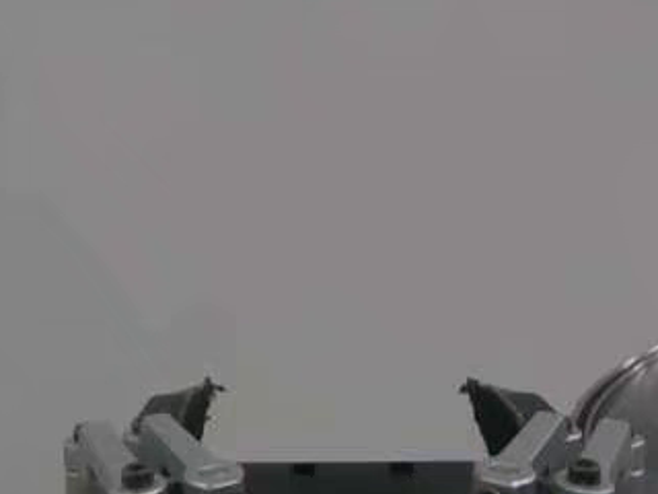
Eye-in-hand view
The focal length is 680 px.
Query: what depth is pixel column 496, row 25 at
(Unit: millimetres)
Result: The camera is 524 mm from pixel column 496, row 25.
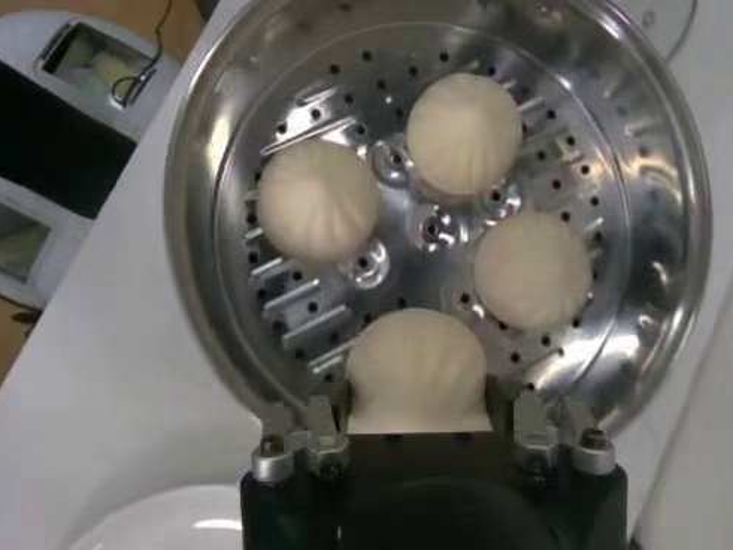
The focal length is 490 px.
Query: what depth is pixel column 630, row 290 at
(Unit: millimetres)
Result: The camera is 294 mm from pixel column 630, row 290.
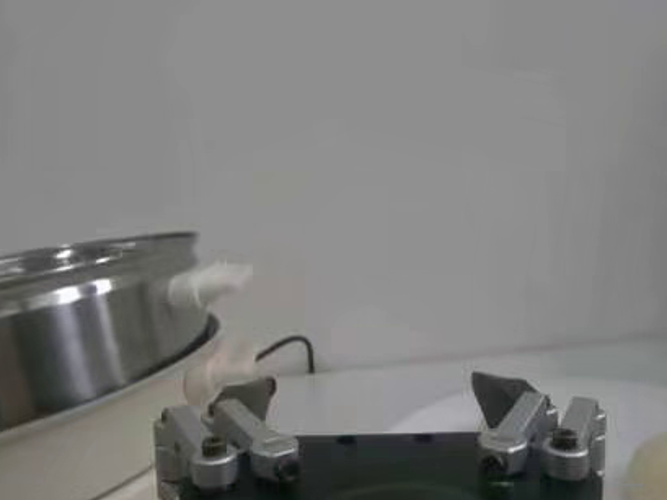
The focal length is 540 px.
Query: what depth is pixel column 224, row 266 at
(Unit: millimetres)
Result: The camera is 393 mm from pixel column 224, row 266.
